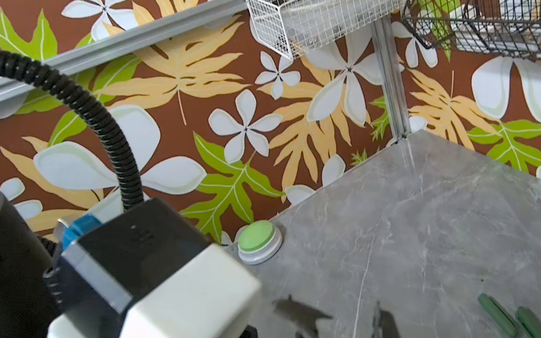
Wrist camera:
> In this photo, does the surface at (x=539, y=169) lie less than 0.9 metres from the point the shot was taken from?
Yes.
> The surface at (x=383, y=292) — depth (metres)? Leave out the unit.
0.507
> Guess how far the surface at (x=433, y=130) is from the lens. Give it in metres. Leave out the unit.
0.767
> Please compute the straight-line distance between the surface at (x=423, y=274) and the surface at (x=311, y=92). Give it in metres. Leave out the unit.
0.428
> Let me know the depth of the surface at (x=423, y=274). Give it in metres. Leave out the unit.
0.500
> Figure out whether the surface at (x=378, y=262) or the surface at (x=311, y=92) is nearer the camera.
surface at (x=378, y=262)
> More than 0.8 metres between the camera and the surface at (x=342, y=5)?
No.
